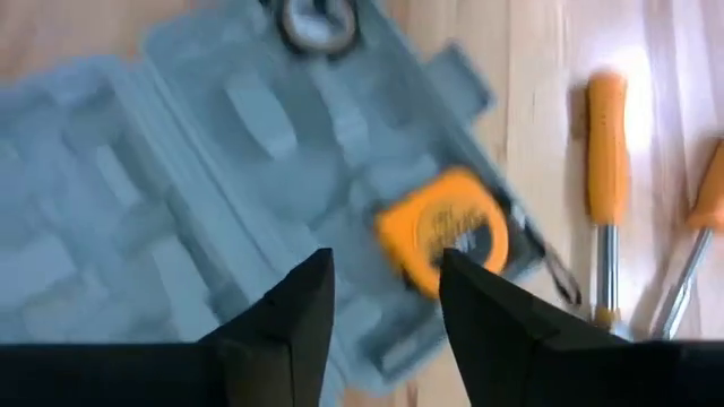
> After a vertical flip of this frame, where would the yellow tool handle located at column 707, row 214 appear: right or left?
right
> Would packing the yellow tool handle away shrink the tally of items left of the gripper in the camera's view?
no
